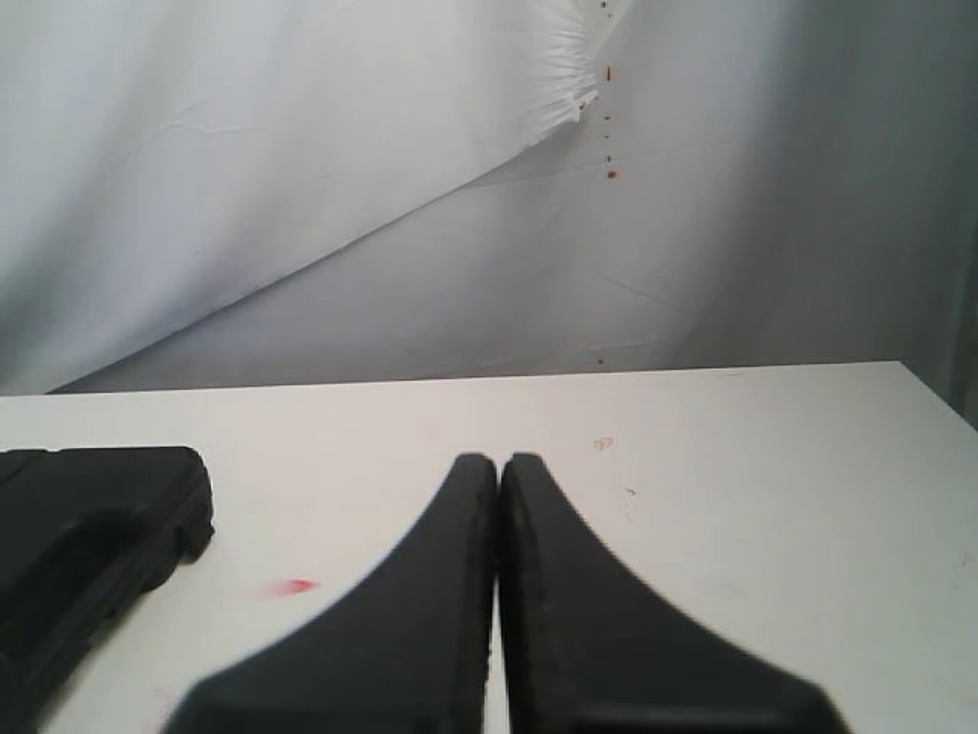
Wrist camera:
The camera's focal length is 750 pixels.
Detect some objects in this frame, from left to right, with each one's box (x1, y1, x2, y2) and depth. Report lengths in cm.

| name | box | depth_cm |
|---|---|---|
| white plastic sheet | [0, 0, 594, 393] | 93.1 |
| white plastic sheet | [75, 0, 978, 390] | 91.5 |

